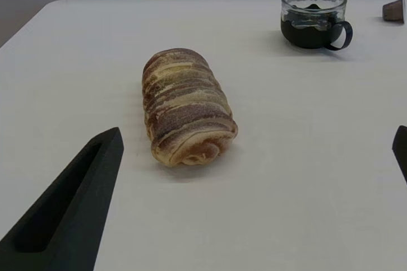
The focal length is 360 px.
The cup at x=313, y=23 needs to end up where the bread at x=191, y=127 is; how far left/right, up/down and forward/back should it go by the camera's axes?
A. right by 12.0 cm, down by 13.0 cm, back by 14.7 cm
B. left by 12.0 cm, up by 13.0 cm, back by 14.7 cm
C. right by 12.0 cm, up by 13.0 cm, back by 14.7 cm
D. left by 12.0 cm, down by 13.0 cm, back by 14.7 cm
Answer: D.
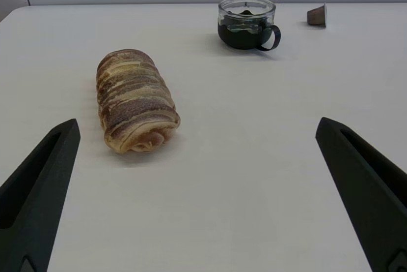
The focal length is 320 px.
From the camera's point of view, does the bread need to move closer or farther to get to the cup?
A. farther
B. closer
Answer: A.
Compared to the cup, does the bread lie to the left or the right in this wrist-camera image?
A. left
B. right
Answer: A.
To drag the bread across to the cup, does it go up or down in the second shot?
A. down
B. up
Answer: B.
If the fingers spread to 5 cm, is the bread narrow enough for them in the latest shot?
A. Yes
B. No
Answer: B.
